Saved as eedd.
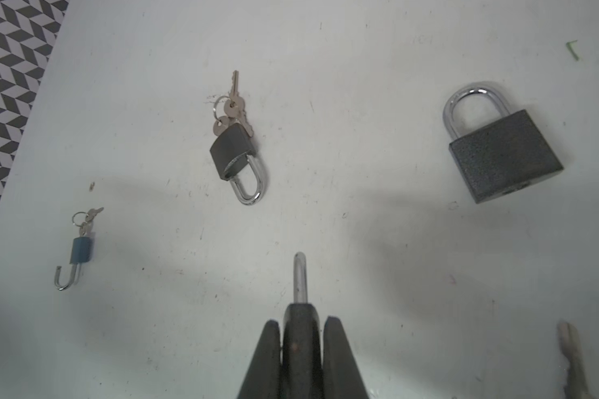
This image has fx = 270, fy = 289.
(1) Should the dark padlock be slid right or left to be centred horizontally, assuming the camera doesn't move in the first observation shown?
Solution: left
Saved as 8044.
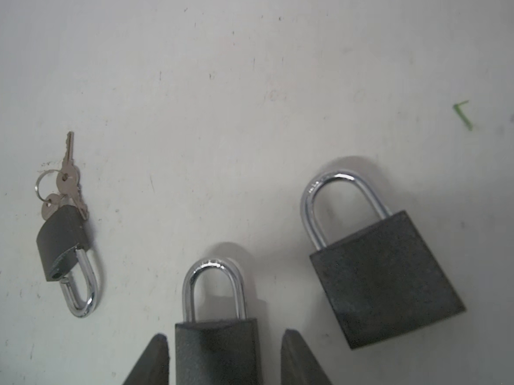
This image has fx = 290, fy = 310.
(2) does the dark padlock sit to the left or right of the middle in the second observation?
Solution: left
